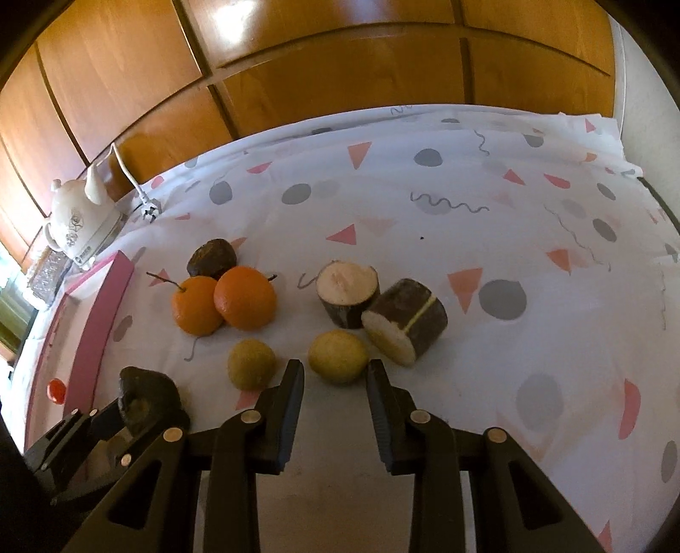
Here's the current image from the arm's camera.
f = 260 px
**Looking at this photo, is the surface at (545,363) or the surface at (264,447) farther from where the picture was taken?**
The surface at (545,363)

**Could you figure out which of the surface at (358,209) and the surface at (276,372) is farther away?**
The surface at (358,209)

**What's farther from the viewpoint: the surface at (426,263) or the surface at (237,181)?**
The surface at (237,181)

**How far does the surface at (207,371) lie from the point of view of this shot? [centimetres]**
About 14.6 centimeters

